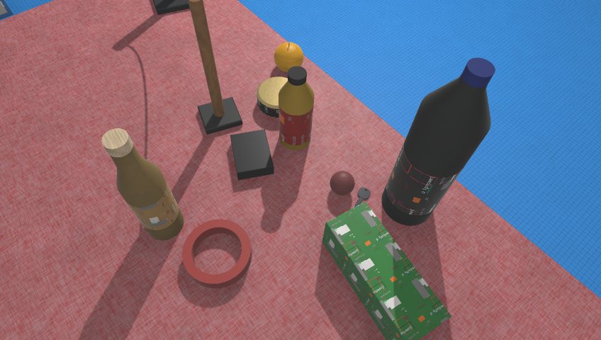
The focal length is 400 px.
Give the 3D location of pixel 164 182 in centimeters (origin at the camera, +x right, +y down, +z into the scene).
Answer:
(-18.8, 1.7, 54.9)

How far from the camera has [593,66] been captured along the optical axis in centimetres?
187.7

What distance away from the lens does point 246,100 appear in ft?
2.644

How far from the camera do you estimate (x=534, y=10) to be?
6.880 ft

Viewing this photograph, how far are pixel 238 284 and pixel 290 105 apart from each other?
292 millimetres

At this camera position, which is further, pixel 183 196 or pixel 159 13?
pixel 159 13

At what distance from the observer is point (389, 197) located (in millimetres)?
645

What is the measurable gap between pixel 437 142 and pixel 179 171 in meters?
0.446

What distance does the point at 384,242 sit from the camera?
0.570 metres

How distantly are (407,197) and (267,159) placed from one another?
249 millimetres

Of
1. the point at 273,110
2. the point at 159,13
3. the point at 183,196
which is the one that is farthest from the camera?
the point at 159,13

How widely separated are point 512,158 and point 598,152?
36.3 centimetres

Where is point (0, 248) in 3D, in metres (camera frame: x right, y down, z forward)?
(-0.470, 0.123, 0.623)

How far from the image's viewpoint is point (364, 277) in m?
0.542

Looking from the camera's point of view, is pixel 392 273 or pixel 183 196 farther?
pixel 183 196

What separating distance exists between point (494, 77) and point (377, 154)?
135.9 cm

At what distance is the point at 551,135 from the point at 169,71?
5.051 feet

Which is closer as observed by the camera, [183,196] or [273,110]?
[183,196]

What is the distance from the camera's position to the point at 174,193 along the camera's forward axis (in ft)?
2.247

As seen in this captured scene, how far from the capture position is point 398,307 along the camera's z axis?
522mm

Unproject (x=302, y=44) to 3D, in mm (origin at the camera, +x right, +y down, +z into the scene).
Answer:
(8, -595, 1891)

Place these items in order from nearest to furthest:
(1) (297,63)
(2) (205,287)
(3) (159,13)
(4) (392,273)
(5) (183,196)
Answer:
(4) (392,273) < (2) (205,287) < (5) (183,196) < (1) (297,63) < (3) (159,13)

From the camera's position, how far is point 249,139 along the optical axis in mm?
722
